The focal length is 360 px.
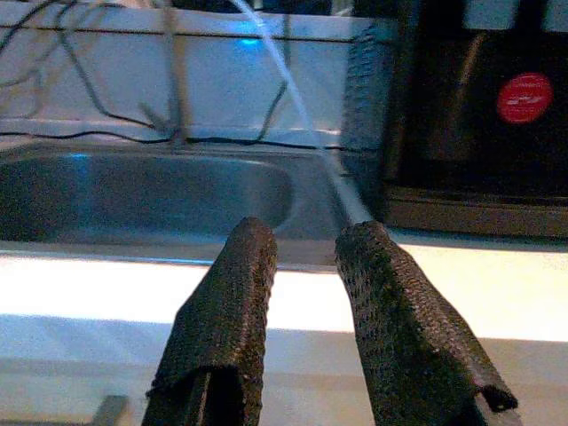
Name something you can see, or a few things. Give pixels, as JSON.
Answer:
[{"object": "sink", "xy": [141, 190]}]

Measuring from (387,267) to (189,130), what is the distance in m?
0.65

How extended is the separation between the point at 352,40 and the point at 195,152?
316mm

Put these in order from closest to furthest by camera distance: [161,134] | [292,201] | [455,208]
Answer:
1. [455,208]
2. [292,201]
3. [161,134]

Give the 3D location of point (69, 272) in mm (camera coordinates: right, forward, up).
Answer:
(-151, 250, -45)

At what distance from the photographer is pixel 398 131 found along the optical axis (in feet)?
1.01

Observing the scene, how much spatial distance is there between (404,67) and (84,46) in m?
0.58

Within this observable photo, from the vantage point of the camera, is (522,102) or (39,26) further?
(39,26)

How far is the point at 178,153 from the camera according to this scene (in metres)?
0.61

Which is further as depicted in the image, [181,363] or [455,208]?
[455,208]

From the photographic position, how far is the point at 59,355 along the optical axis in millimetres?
212

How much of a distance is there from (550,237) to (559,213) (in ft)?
0.08

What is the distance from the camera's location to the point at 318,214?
37.9 cm

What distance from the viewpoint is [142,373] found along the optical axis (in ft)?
0.71

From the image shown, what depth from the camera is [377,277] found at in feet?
0.25

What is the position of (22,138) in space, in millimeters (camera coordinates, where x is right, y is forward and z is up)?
(-499, 678, 136)

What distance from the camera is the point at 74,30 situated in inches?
23.97

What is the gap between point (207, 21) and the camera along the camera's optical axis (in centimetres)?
58.8
